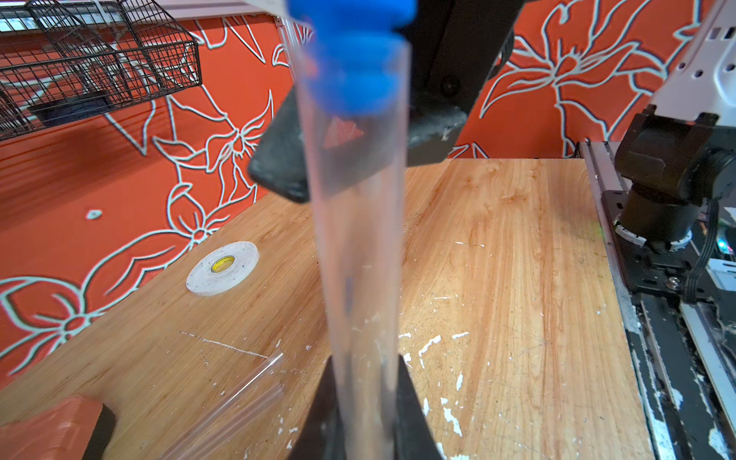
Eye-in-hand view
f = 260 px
> Can you estimate how far the surface at (109, 404) is from the surface at (593, 81)?
1: 0.497 meters 2: 0.916 meters
2
> In terms of depth, which comes first from the camera: the surface at (580, 396) or the surface at (140, 65)?
1: the surface at (580, 396) 2: the surface at (140, 65)
1
> As seen in the photo, which lies farther from the camera: the surface at (173, 253) or the surface at (109, 404)?
1: the surface at (173, 253) 2: the surface at (109, 404)
1
